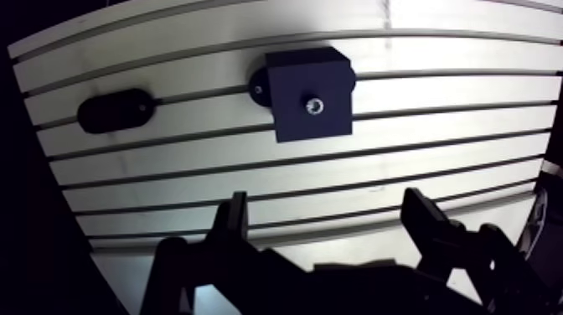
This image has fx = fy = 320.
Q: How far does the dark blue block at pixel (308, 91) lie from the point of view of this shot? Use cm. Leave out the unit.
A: 28.3
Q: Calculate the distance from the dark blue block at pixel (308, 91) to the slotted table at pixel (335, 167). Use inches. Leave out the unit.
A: 6.0
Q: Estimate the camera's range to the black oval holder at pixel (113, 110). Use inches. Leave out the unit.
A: 13.4
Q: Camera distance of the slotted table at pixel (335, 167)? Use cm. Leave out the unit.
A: 40.8
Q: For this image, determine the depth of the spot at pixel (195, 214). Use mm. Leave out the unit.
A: 438
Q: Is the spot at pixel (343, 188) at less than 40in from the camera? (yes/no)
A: yes
